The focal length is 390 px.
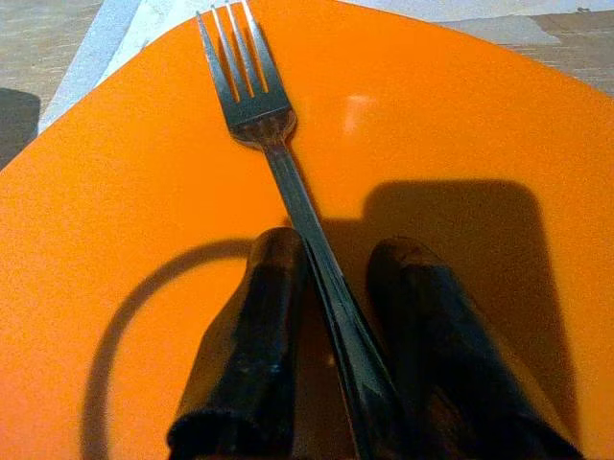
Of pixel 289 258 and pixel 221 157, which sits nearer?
pixel 289 258

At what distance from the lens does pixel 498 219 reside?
10.6cm

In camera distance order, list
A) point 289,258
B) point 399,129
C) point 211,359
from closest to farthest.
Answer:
1. point 211,359
2. point 289,258
3. point 399,129

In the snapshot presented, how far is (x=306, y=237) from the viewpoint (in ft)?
0.350

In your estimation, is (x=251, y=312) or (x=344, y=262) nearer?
(x=251, y=312)

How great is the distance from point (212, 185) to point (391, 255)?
6.2 centimetres

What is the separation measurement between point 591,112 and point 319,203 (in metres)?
0.084

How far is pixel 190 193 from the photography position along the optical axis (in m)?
0.120

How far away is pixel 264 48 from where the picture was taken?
139 millimetres

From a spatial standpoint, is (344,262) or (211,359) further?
(344,262)

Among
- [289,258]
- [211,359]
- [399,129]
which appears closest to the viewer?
[211,359]

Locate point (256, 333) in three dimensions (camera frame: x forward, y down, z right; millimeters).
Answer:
(65, 18, -8)

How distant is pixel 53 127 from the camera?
0.132 m

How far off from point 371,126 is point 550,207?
0.056 m

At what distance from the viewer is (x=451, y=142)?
4.69 inches

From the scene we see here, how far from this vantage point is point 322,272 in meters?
0.099

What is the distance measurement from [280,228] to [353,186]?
0.027 m

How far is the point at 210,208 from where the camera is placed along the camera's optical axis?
0.387 feet

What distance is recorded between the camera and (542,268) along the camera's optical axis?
9.7 centimetres

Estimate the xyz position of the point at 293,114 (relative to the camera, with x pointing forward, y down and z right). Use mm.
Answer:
(128, -37, -5)

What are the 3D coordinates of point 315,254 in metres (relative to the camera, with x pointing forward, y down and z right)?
(0.103, 0.008, 0.002)

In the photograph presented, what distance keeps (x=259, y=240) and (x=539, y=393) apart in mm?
67
